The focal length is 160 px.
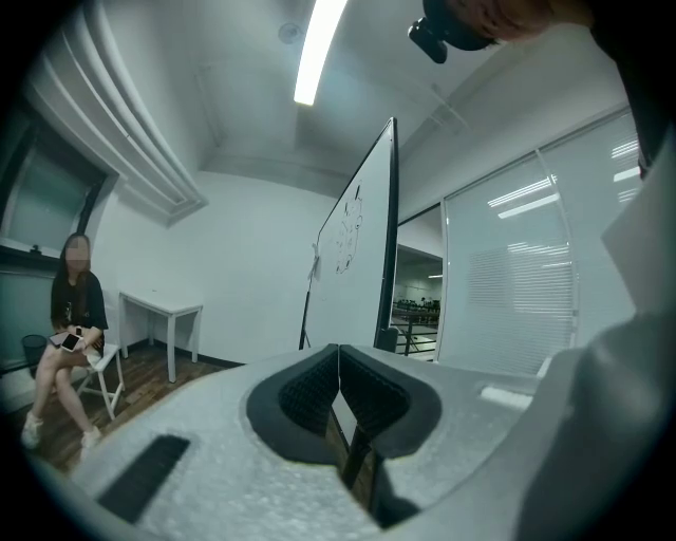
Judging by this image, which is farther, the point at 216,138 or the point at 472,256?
the point at 216,138

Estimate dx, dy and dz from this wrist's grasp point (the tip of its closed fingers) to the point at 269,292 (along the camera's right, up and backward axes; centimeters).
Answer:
(-86.2, -24.4, -177.5)

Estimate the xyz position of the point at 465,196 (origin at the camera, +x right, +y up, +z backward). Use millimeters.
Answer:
(1335, 764, -1337)

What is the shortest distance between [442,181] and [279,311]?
2630 mm

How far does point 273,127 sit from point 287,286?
2.444 m

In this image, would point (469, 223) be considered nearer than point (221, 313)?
Yes

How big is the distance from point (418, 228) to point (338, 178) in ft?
4.993

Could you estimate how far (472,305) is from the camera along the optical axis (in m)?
1.142

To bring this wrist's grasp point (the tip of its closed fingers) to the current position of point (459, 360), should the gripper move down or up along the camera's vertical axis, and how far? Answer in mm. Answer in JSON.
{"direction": "down", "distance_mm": 780}

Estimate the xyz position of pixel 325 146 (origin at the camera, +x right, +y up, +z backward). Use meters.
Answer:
(-0.215, 2.082, -2.328)

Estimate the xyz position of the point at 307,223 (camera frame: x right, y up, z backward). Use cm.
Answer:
(-41.9, 61.5, -211.7)

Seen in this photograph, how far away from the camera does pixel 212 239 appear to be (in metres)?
1.729

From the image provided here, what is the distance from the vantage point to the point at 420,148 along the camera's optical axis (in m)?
2.046

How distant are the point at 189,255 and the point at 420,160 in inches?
140.28

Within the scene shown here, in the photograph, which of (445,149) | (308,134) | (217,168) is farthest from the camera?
(308,134)

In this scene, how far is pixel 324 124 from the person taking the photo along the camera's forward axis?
75.03 inches

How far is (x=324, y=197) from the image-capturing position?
2245 mm

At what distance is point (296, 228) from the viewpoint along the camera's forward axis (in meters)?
2.062

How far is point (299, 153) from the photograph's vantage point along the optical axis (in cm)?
226.5

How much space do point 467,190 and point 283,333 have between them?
2691 mm

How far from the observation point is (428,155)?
189.0 cm

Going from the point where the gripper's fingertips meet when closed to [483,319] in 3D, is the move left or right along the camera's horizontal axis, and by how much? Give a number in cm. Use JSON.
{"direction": "right", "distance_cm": 119.5}

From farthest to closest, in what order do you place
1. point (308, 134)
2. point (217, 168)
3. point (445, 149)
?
point (308, 134) > point (217, 168) > point (445, 149)

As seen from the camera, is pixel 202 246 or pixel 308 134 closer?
pixel 202 246

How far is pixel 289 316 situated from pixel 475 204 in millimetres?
2427

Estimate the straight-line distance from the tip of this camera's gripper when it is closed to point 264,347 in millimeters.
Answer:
2154

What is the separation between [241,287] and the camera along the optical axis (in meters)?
1.789
